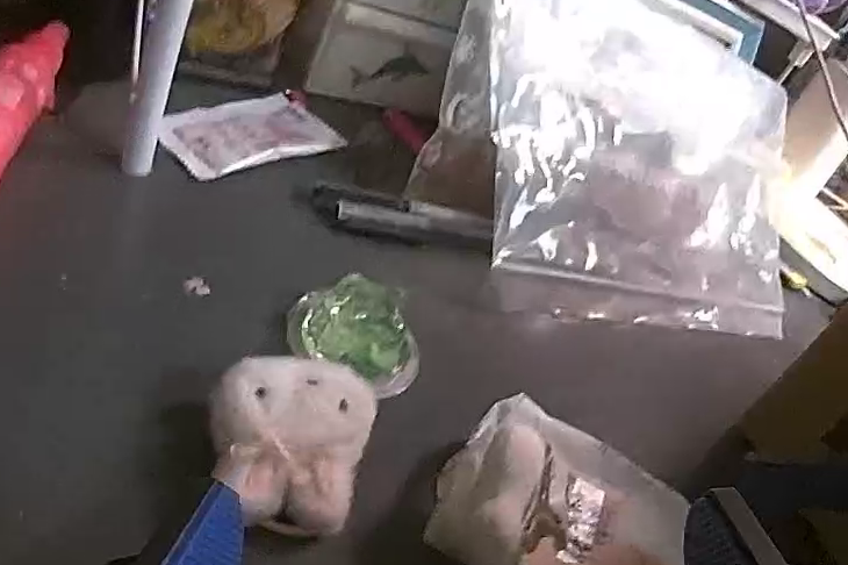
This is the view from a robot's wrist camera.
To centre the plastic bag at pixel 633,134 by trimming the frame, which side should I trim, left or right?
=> Left
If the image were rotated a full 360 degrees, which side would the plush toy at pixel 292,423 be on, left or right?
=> Left
